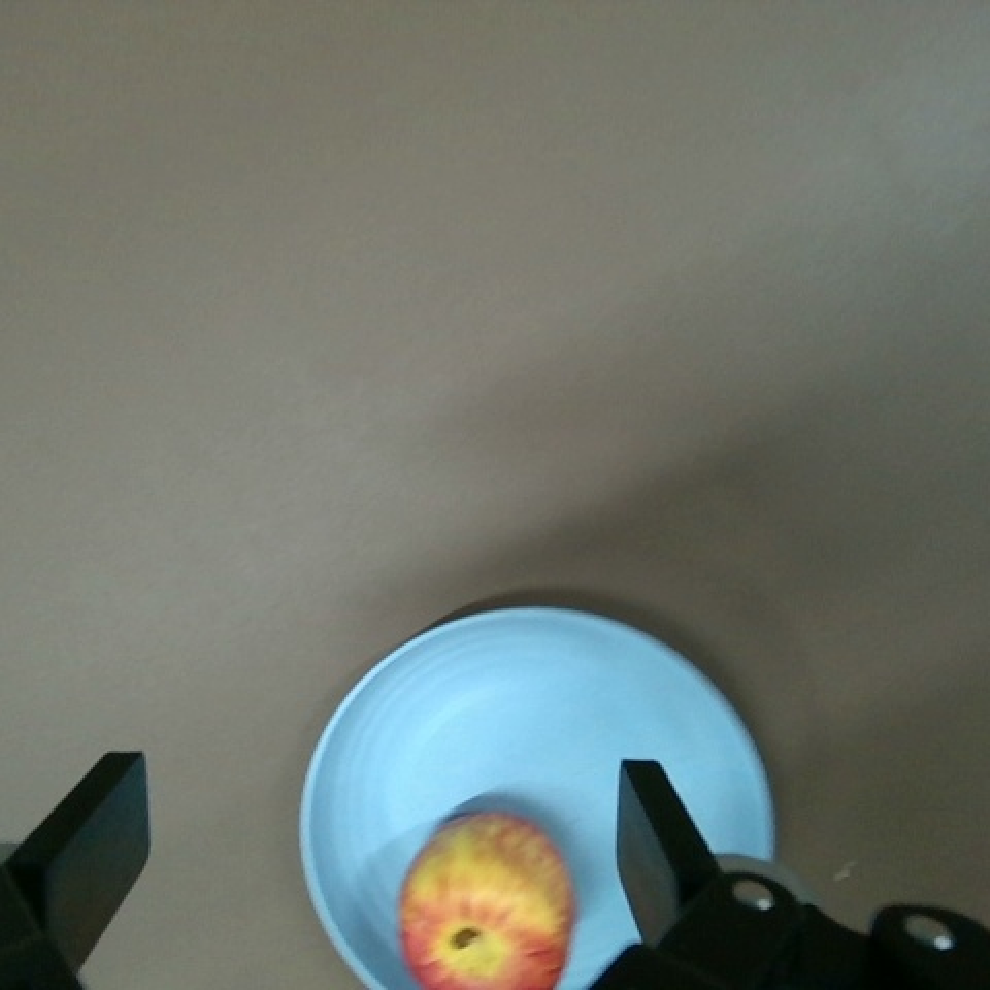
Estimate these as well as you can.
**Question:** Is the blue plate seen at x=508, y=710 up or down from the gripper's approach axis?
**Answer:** Down.

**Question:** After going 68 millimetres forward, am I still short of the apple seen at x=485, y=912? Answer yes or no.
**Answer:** Yes.

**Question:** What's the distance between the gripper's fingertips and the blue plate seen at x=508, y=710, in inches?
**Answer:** 7.9 inches.

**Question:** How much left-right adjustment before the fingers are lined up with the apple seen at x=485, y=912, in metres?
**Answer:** Right: 0.029 metres.

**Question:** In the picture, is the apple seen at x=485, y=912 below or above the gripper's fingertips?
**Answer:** Below.

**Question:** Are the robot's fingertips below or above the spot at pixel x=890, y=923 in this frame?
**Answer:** Above.

